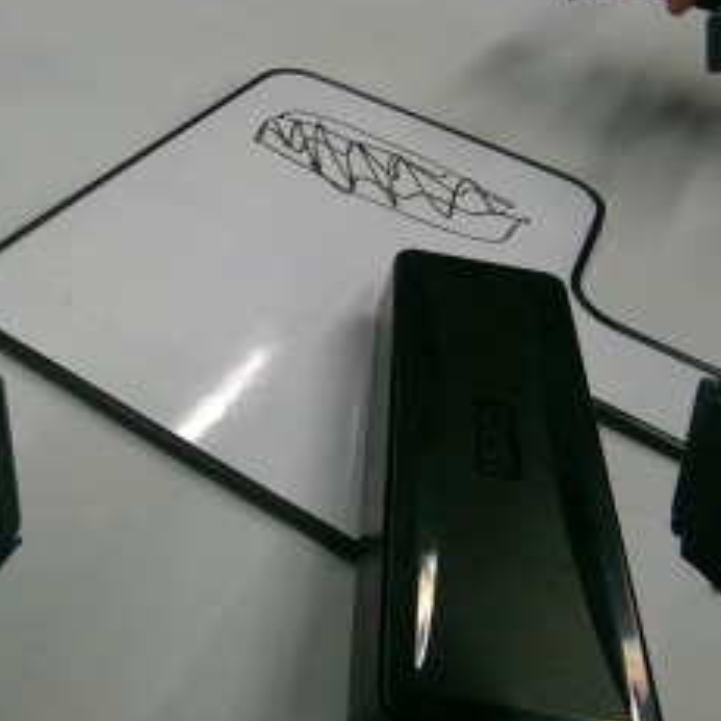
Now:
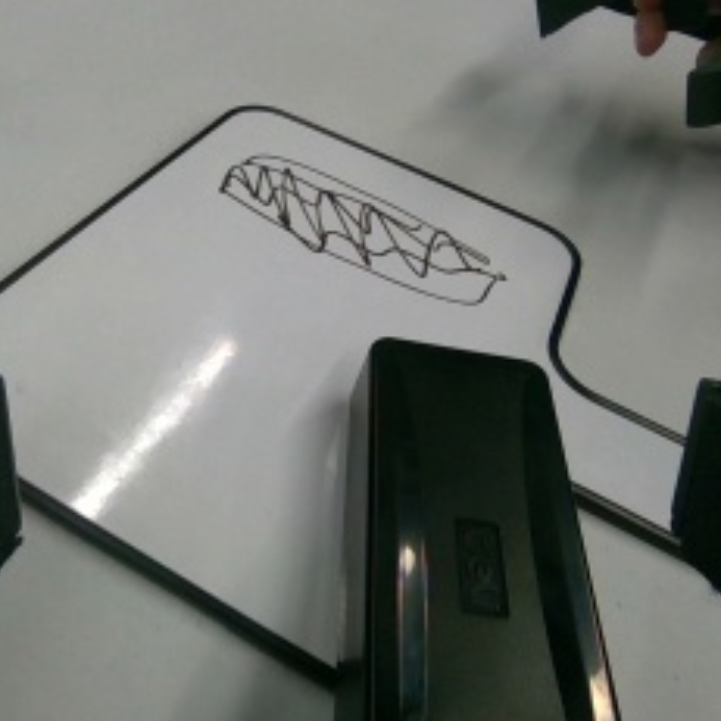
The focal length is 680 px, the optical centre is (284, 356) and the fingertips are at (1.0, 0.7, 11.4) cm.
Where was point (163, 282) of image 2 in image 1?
[201, 215]
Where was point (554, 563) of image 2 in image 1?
[567, 438]
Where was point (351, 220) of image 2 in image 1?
[379, 167]
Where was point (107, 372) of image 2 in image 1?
[149, 288]
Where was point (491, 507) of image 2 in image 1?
[508, 390]
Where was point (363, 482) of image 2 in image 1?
[386, 371]
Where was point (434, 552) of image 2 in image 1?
[453, 426]
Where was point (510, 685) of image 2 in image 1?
[523, 535]
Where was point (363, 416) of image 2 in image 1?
[387, 318]
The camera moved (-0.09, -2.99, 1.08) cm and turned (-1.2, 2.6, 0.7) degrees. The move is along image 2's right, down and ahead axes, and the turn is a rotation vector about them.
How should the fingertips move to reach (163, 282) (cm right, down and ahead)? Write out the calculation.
In image 1: (201, 215)
Lens distortion: small
With the camera's turn undone = (201, 215) rotated by (1.2, -2.6, -0.7) degrees = (167, 200)
Parallax in y = 200 - 282 = -82 px
Pixels from centre = 200 - 356 = -156 px
Depth = (focal length * move down - pixels from centre * move ahead) / parallax = (680 * (-2.99) - (-156) * 1.08) / (-82) = (-2033.2 - (-168.48)) / (-82) = -1864.72 / (-82) = 22.7 cm
Right of the camera = (x - centre x) * depth / focal length = (163 - 284) * 22.7 / 680 = -4.0 cm
Down from the camera = (y - centre y) * depth / focal length = (282 - 356) * 22.7 / 680 = -2.5 cm
Offset = (right, down, depth) - fingertips = (-4.0, -2.5, 22.7) - (1.0, 0.7, 11.4) = (-5.0, -3.2, 11.3) cm
Between the fingers? no
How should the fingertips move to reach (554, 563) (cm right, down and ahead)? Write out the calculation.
In image 1: (567, 438)
Lens distortion: small
With the camera's turn undone = (567, 438) rotated by (1.2, -2.6, -0.7) degrees = (532, 419)
Parallax in y = 419 - 563 = -144 px
Pixels from centre = 419 - 356 = 63 px
Depth = (focal length * move down - pixels from centre * move ahead) / parallax = (680 * (-2.99) - 63 * 1.08) / (-144) = (-2033.2 - 68.04) / (-144) = -2101.24 / (-144) = 14.6 cm
Right of the camera = (x - centre x) * depth / focal length = (554 - 284) * 14.6 / 680 = 5.8 cm
Down from the camera = (y - centre y) * depth / focal length = (563 - 356) * 14.6 / 680 = 4.4 cm
Offset = (right, down, depth) - fingertips = (5.8, 4.4, 14.6) - (1.0, 0.7, 11.4) = (4.8, 3.7, 3.2) cm
Between the fingers? no
